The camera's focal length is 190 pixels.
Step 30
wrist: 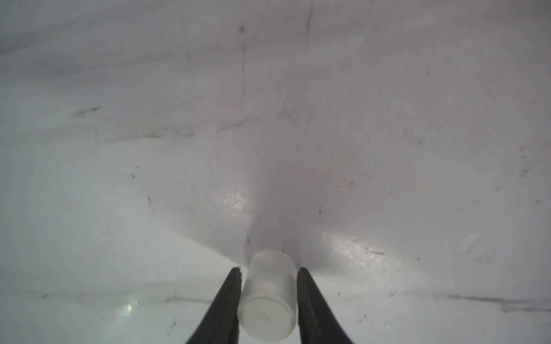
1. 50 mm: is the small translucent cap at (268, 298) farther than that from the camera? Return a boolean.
True
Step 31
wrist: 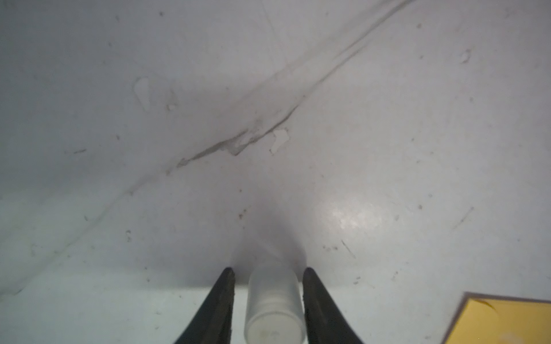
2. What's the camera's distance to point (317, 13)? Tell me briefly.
Approximately 69 mm.
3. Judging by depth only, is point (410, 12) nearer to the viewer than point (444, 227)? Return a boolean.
True
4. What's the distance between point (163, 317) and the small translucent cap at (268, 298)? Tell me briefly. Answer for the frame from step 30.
94 mm
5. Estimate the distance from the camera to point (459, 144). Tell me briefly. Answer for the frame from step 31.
Roughly 82 mm.
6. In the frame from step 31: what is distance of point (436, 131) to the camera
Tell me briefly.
80 mm from the camera.
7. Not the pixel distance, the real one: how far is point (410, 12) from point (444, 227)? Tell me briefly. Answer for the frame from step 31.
About 88 mm.
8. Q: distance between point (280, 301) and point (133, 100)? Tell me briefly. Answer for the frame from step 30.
That's roughly 101 mm.
